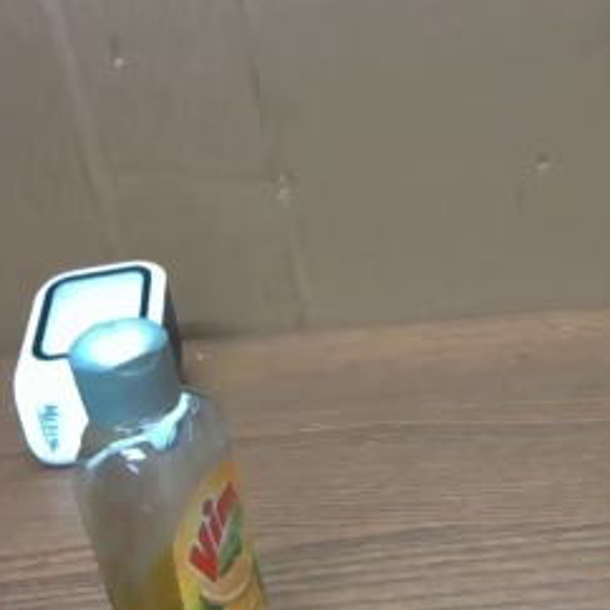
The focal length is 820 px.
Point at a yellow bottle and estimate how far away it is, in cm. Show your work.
Pixel: (155, 477)
Edges: (96, 560), (242, 520)
Size in pixels = sqrt((242 - 96)**2 + (560 - 520)**2) = 151 px
True size ~ 5.0 cm
Depth = focal length * true size / size in pixels = 820 * 5.0 / 151 = 27.2 cm
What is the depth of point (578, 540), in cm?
38.7
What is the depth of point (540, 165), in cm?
58.0
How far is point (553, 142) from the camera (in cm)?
57.2
